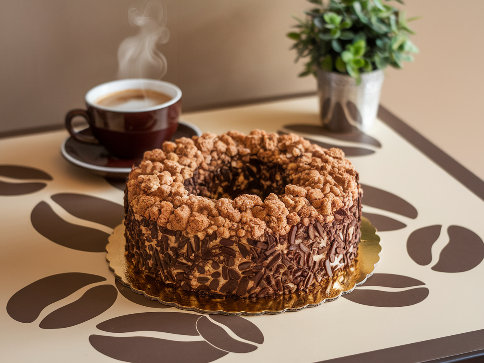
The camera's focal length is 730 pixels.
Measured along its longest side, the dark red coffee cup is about 5.0 inches.
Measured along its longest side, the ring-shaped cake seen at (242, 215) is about 7.9 inches.
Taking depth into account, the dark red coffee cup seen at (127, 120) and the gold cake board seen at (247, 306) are 10.6 inches apart.
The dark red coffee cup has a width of 3.4 inches.
